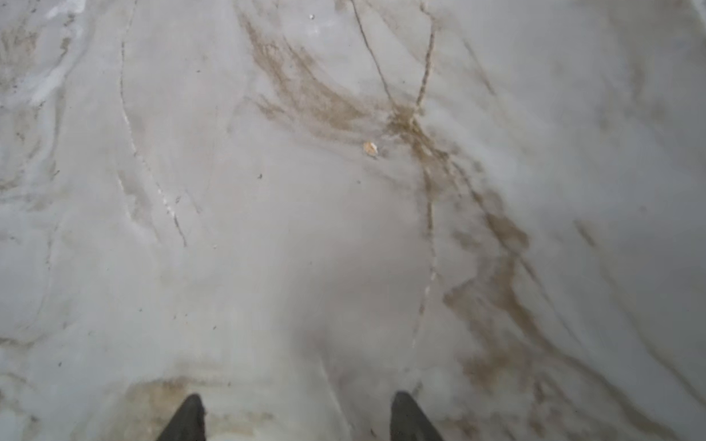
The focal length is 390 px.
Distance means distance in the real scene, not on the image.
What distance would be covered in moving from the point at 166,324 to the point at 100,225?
0.051m

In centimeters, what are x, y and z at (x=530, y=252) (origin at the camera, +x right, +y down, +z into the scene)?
(5.1, 0.8, 12.4)

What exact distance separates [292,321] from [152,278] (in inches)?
2.30

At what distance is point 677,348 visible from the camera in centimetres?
11.5

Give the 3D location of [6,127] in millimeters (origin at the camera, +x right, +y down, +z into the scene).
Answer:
(-173, -43, 166)

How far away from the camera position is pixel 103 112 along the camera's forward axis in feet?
0.519

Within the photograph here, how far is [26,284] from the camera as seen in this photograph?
0.148 m

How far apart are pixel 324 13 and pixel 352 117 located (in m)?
0.045

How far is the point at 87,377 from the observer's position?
13.7 cm

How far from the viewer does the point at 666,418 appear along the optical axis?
4.43 inches

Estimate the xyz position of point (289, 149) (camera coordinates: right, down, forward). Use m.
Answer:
(-0.025, -0.025, 0.141)

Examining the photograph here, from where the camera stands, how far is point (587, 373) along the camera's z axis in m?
0.117

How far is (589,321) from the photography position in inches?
4.67

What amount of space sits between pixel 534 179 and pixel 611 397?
0.189 ft

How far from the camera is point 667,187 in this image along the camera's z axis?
0.122 meters

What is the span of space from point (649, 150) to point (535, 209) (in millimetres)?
34

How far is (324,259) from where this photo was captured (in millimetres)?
132

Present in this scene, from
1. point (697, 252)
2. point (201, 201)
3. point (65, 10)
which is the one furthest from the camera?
point (65, 10)

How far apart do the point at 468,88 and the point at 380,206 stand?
0.048 meters

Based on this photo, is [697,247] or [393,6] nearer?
[697,247]

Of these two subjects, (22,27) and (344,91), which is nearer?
(344,91)

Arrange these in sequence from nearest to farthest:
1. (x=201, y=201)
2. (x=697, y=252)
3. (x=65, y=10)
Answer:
(x=697, y=252), (x=201, y=201), (x=65, y=10)

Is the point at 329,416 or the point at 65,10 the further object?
the point at 65,10
